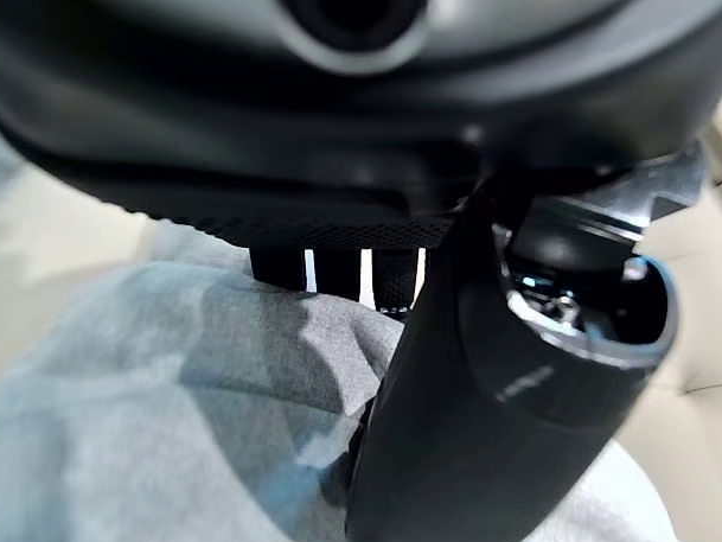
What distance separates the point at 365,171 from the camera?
58 millimetres

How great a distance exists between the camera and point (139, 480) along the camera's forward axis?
0.096 m

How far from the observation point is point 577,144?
0.052 meters

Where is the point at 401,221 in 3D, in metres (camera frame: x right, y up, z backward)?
(0.009, 0.010, -0.076)

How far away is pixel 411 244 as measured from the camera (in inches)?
3.61

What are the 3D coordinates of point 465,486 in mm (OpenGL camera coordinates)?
(20, -42, -66)

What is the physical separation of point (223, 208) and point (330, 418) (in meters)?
0.055

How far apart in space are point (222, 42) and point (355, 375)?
3.06 inches

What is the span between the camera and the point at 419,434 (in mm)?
68

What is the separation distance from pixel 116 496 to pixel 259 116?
106 mm

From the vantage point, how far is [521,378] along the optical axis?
5.3 centimetres

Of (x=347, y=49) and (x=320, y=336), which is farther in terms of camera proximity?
(x=320, y=336)

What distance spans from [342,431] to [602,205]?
0.073 metres

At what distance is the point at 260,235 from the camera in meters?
0.089

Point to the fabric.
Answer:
(163, 380)

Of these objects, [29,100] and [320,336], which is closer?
[29,100]

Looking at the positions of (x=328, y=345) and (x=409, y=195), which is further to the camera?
(x=328, y=345)

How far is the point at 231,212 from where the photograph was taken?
0.236ft
